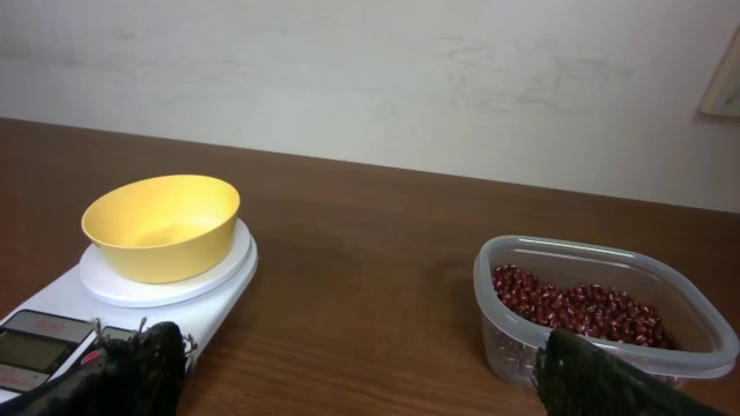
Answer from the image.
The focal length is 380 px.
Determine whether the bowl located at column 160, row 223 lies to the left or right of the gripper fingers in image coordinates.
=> left
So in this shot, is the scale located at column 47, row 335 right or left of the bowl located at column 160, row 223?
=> left
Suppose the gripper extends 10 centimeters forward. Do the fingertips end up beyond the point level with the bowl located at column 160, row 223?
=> no
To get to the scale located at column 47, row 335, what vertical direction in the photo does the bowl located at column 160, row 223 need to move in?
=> down
